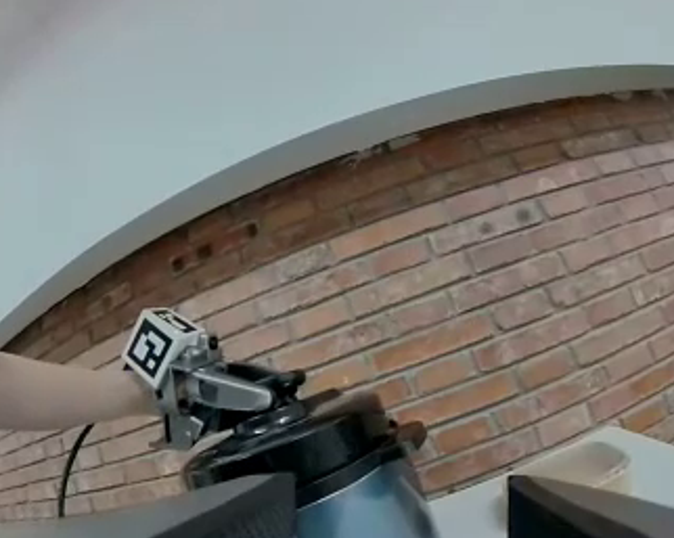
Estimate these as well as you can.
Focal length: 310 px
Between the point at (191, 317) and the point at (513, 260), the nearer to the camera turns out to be the point at (513, 260).
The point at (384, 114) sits 54.9 centimeters from the camera.
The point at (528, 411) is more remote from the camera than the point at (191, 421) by 13.1 centimeters.
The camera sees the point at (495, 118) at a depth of 63.8 centimeters.
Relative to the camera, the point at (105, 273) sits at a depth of 76.7 centimeters.
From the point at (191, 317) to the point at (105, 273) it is 32.2 centimeters.
